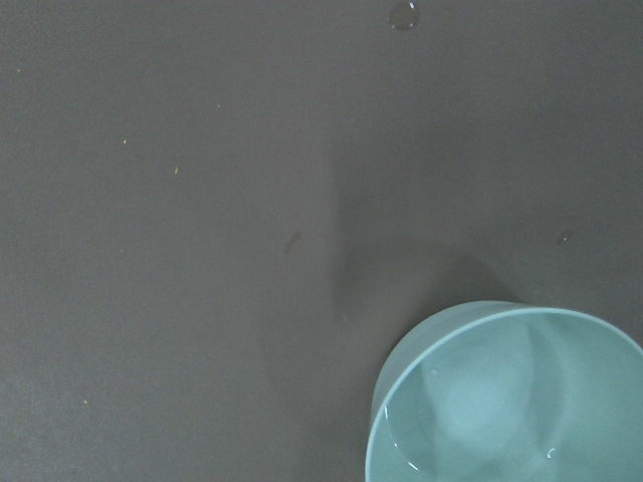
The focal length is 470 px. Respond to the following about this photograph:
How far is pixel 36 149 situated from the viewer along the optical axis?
0.624 ft

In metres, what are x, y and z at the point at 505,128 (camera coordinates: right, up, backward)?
(0.080, 0.050, -0.204)

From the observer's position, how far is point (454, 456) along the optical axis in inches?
8.75

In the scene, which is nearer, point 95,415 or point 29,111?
point 29,111

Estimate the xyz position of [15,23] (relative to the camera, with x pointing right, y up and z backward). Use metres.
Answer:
(-0.120, 0.086, -0.181)

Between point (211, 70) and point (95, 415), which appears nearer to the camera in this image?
point (211, 70)

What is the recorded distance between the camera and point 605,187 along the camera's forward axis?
212 mm

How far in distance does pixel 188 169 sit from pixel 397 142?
9.0 cm

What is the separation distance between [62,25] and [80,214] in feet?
0.246

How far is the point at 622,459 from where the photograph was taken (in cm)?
19.6

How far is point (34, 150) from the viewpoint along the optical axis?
0.190 m

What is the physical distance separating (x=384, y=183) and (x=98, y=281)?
0.430 ft

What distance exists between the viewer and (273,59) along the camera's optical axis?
0.628 ft

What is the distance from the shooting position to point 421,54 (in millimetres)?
195

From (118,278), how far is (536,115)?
0.641 feet

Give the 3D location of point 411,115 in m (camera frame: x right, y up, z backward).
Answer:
(0.038, 0.054, -0.200)

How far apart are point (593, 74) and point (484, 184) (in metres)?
0.066

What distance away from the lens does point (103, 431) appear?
0.703 ft

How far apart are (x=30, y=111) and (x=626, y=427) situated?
0.913 feet

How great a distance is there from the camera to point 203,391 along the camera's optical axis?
0.704 feet
